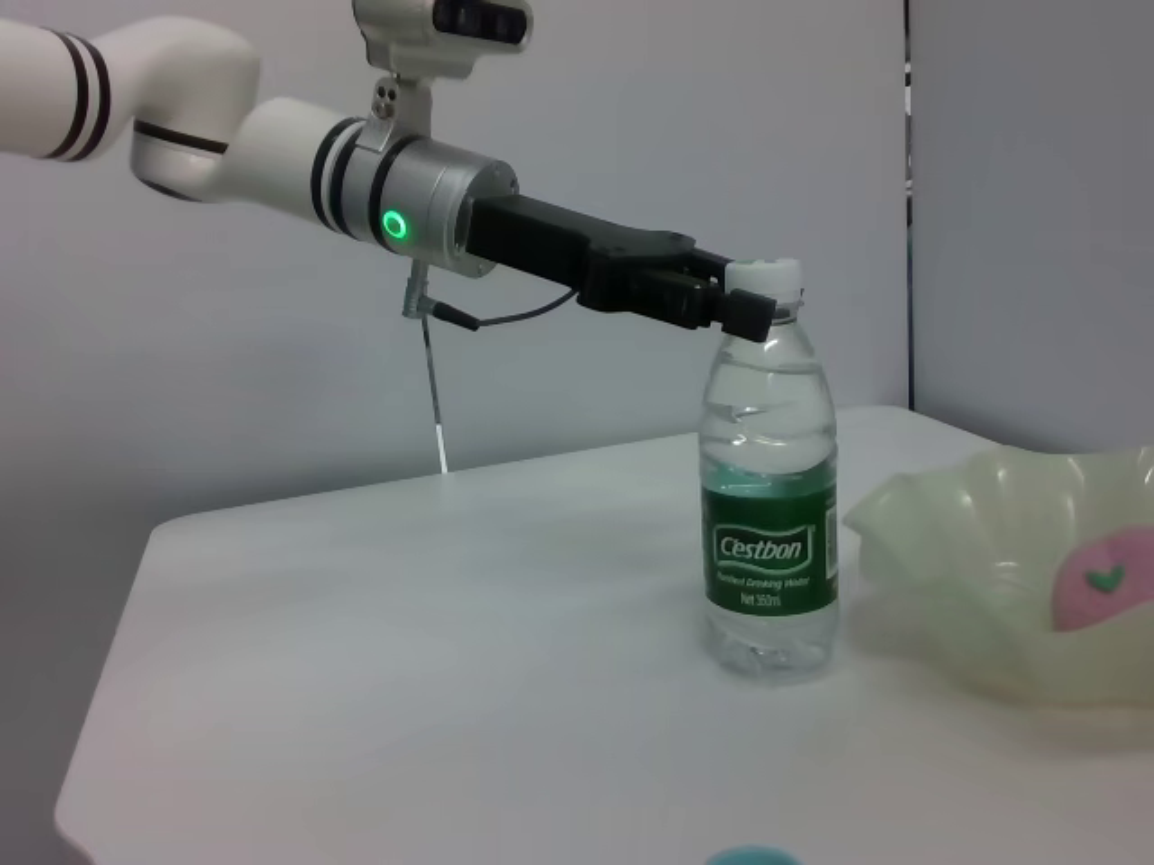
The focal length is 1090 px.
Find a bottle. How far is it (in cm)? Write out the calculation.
Location: (767, 437)
Edges: (765, 262), (771, 678)
Size in the image = √((771 - 765)² + (678 - 262)²) = 416 px
Physical size ≈ 17.9 cm
Distance from the camera = focal length × physical size / size in the image = 1090 × 17.9 / 416 = 46.9 cm
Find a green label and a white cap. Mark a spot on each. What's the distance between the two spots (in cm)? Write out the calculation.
Green label: pixel (770, 548), depth ≈ 45.7 cm
White cap: pixel (776, 280), depth ≈ 44.0 cm
Offset in the image plane ≈ 11.0 cm
Depth offset = 45.7 - 44.0 = 1.7 cm
Straight-line distance = √(offset in the image plane² + depth offset²) = √(11.0² + 1.7²) = 11.1 cm
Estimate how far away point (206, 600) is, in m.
0.64
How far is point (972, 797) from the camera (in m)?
0.39
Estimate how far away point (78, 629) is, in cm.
83.6
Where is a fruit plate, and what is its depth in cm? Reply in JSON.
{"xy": [967, 541], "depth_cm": 55.5}
